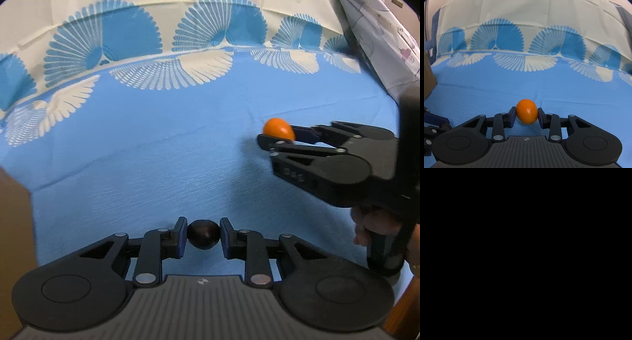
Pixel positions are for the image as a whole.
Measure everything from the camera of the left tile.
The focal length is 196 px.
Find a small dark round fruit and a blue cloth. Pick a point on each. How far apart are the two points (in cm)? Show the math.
Small dark round fruit: at (204, 234), depth ≈ 13.2 cm
Blue cloth: at (157, 157), depth ≈ 22.5 cm
Difference in the image plane ≈ 8.3 cm
Depth difference = 22.5 - 13.2 = 9.3 cm
Straight-line distance = √(difference in the image plane² + depth difference²) = √(8.3² + 9.3²) = 12.5 cm
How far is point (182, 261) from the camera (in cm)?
16.3
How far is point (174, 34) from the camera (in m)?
0.347
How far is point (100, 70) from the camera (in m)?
0.330
